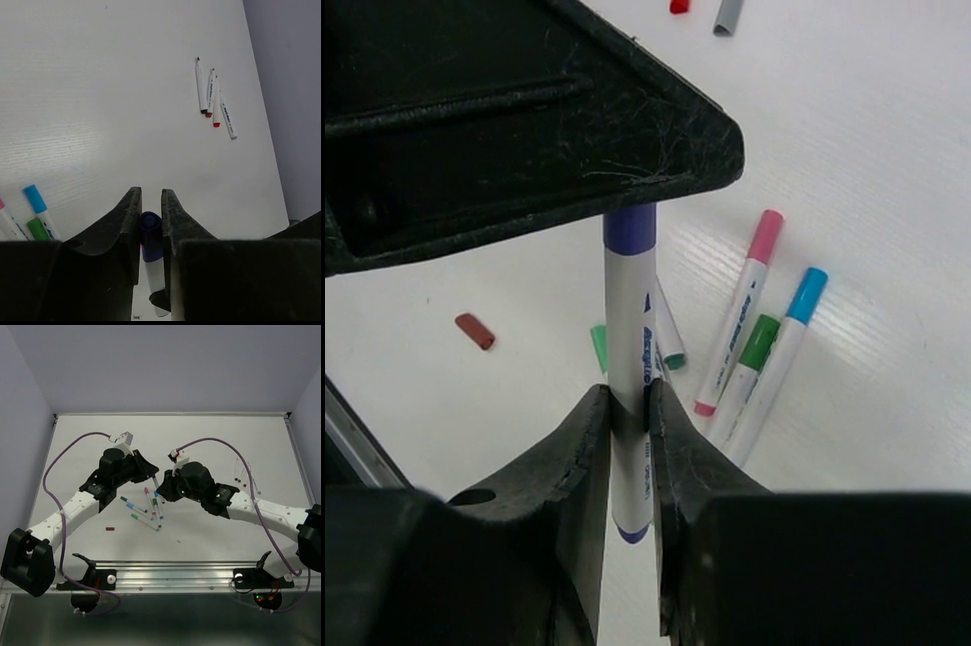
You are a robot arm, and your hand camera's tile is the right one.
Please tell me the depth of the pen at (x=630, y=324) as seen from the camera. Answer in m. Around 0.136 meters.
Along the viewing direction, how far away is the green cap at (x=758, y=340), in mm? 290 millimeters or so.
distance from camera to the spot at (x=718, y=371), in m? Looks like 0.295 meters.
